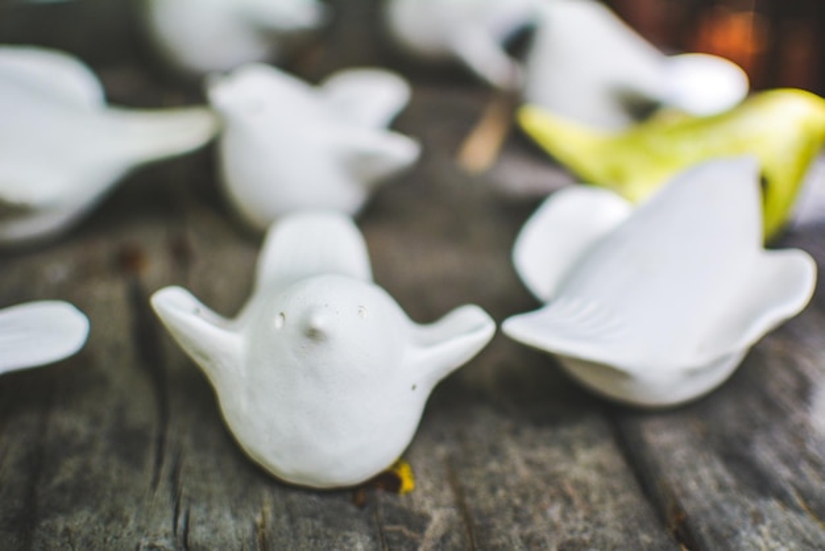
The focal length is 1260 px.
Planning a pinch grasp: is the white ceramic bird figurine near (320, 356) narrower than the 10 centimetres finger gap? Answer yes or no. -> Yes
